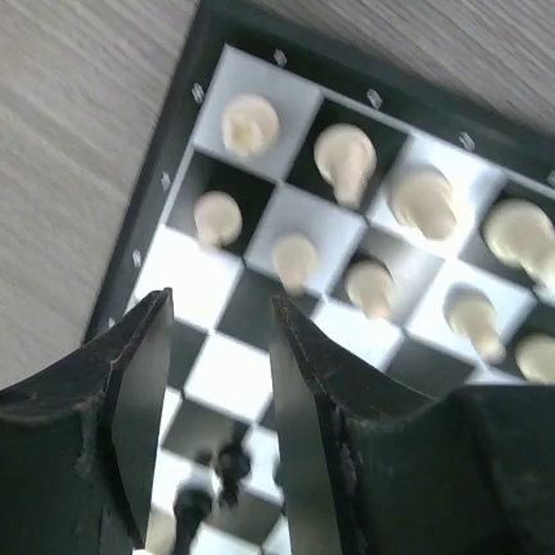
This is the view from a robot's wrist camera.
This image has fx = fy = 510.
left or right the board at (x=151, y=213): left
